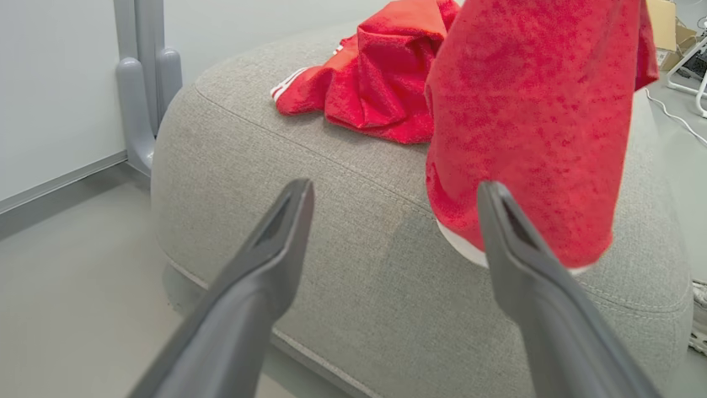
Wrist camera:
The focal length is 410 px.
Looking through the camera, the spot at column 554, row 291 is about 2.9 in away.
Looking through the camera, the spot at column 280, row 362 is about 21.8 in away.
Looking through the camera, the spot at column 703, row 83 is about 91.1 in away.
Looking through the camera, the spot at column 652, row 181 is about 15.7 in away.
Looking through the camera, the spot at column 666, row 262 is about 12.6 in away.
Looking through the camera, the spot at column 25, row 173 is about 22.9 in away.
